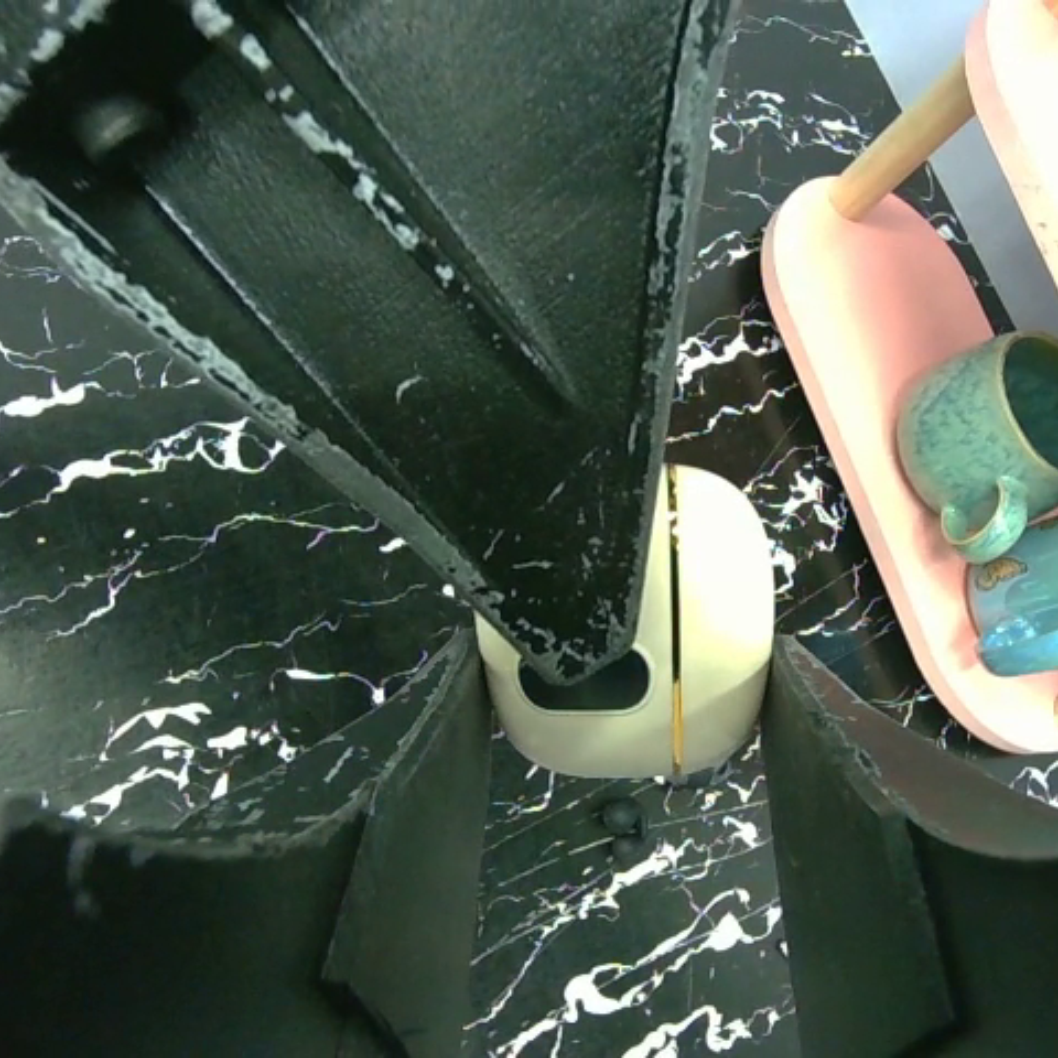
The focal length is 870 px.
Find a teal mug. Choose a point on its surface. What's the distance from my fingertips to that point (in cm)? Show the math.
Where the fingertips would meet: at (628, 650), depth ≈ 14.9 cm
Teal mug: at (1006, 430), depth ≈ 44.9 cm
Ahead = object depth − fingertip depth = 44.9 − 14.9 = 30.0 cm
Right of the fingertips ≈ 19.3 cm
Down from the fingertips ≈ -7.5 cm
Total distance = √(ahead² + right² + down²) = √(30.0² + 19.3² + (-7.5)²) = 36.5 cm
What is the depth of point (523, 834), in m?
0.384
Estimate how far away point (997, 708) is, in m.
0.499
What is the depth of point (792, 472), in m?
0.521
